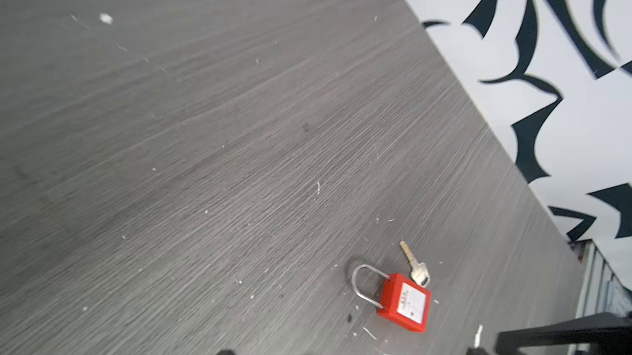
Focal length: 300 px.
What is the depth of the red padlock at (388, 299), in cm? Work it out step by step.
Physical size ≈ 4.1 cm
Edge pixels: (381, 316), (401, 275)
Size in the image = √((401 − 381)² + (316 − 275)²) = 46 px
Depth = focal length × physical size / size in the image = 300 × 4.1 / 46 = 26.7 cm
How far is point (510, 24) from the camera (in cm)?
45.9
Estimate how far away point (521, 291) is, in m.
0.412
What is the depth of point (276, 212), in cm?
26.4
